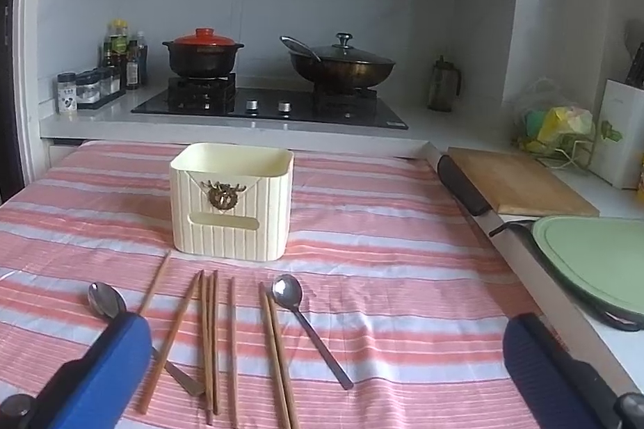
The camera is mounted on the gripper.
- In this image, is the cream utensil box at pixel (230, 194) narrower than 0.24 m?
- yes
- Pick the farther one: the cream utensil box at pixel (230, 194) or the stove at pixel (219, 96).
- That's the stove.
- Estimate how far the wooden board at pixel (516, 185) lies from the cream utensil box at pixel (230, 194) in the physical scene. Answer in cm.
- They're about 50.8 cm apart.
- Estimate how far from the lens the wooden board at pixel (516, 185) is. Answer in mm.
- Maybe 727 mm.
